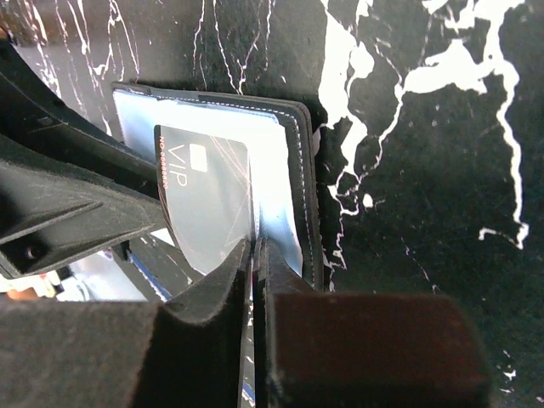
When you look at this picture and think about how far things are from the camera, which would you say is nearer, pixel (141,25) or pixel (207,58)?
pixel (207,58)
Determine whether pixel (80,209) is positioned farther from the camera than pixel (396,69). Write 1 for yes and 0 for no.
1
Pixel (195,170) is it farther from camera than pixel (302,178)? Write 1 for yes and 0 for no.
1
From the camera, how far is pixel (461,175)?
3.4 in
Report the point-to-point distance between pixel (195,170) and pixel (207,58).
1.9 in
